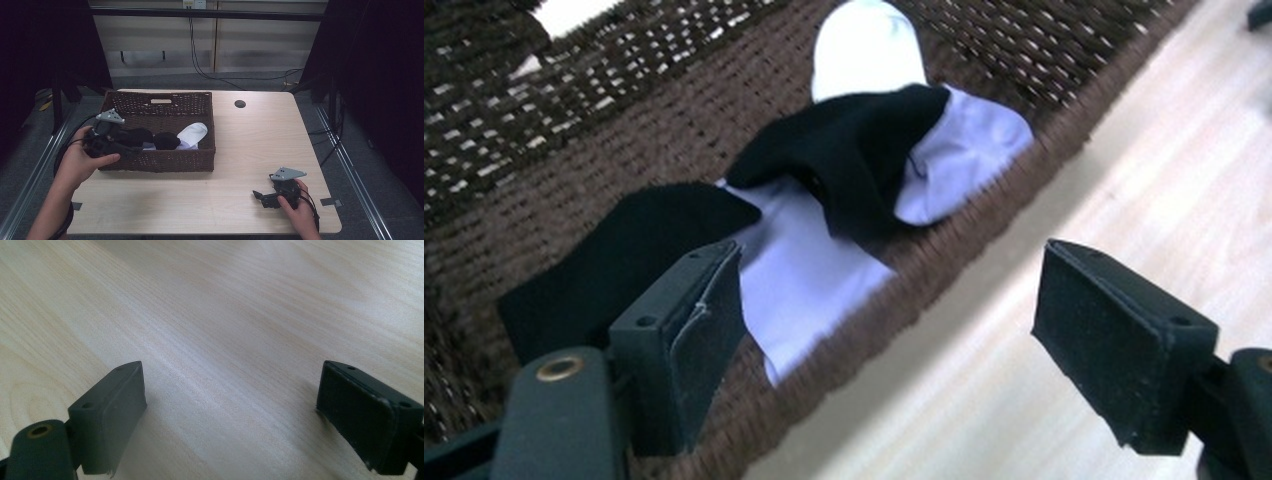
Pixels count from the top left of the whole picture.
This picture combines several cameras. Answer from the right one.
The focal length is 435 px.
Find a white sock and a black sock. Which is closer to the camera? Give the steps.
White sock: at (799, 264), depth ≈ 26.2 cm
Black sock: at (612, 261), depth ≈ 23.4 cm
Depths: 23.4 < 26.2
Closer: black sock
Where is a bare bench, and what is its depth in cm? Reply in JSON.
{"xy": [1065, 398], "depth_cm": 24.1}
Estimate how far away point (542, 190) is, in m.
0.282
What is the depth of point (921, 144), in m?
0.263
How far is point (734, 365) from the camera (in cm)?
24.1
